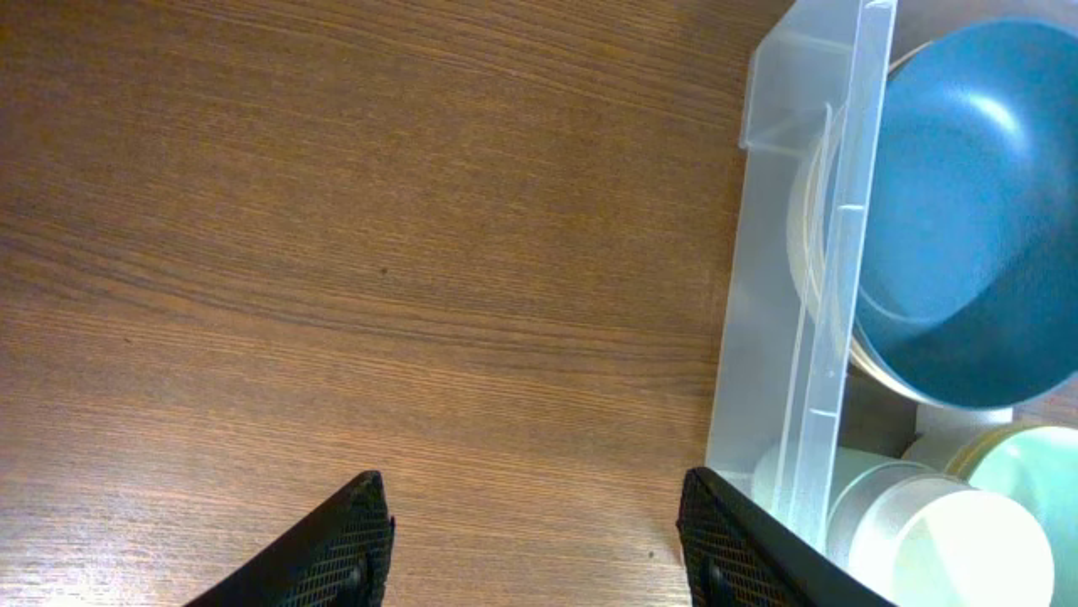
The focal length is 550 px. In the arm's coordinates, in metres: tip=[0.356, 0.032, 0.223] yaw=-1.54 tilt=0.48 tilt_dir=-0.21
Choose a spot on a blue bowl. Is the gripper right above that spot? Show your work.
Blue bowl: pixel (967, 297)
Going straight down, the gripper lands at: (490, 365)
Error right in the image ≈ 0.300 m
Error up in the image ≈ 0.045 m
Image right, in the arm's axes = (cos(yaw), sin(yaw)) = (cos(-1.54), sin(-1.54)) = (0.031, -1.000)
Image up, in the arm's axes = (-sin(yaw), cos(yaw)) = (1.000, 0.031)
Move = error right * image right + error up * image up = 0.300 * (0.031, -1.000) + 0.045 * (1.000, 0.031) = (0.054, -0.299) m
Goal = tip + move = (0.356, 0.032) + (0.054, -0.299) = (0.410, -0.267) m
Length of the move = sqrt(0.054^2 + (-0.299)^2) = 0.304 m
Lined up (within 0.02 m)? 0.304 >= 0.02, so no
